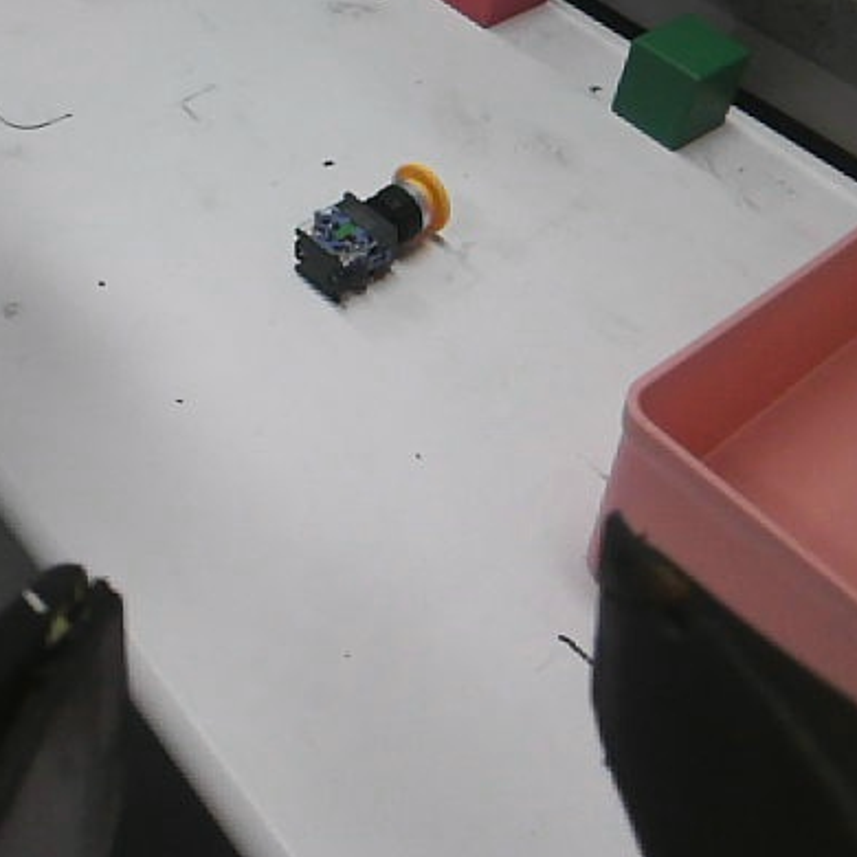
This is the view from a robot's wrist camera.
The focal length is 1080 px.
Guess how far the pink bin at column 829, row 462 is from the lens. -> The depth is 48 centimetres.
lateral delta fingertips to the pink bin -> 21 centimetres to the right, roughly.
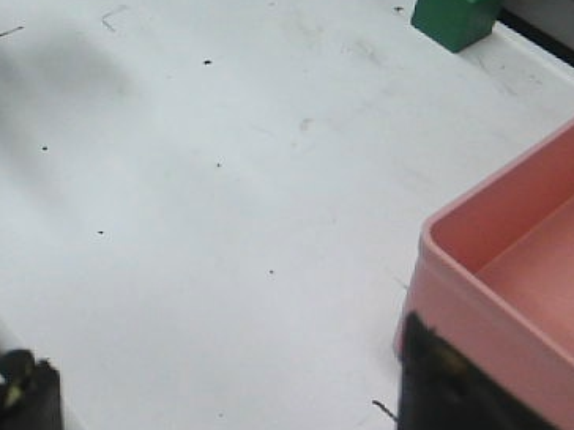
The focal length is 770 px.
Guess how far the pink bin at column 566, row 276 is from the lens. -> The depth is 48 centimetres.
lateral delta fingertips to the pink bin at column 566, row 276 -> 21 centimetres to the right, roughly.
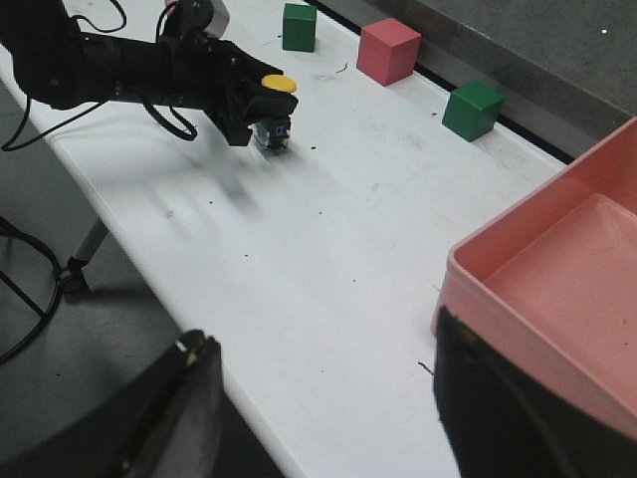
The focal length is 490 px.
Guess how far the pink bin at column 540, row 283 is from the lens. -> The depth is 48 centimetres.
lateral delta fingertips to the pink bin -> 21 centimetres to the right, roughly.
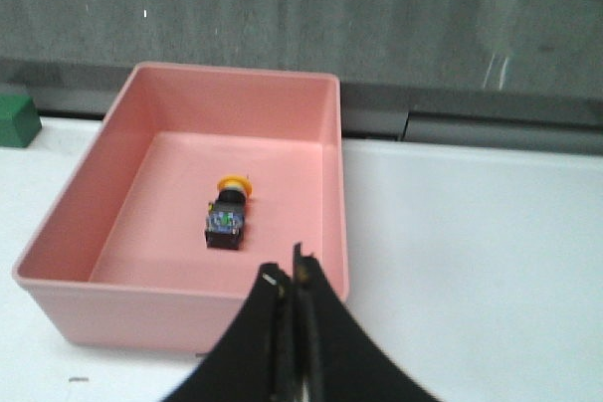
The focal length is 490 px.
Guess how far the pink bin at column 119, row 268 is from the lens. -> The depth is 48 centimetres.
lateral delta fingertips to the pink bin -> 16 centimetres to the left, roughly.
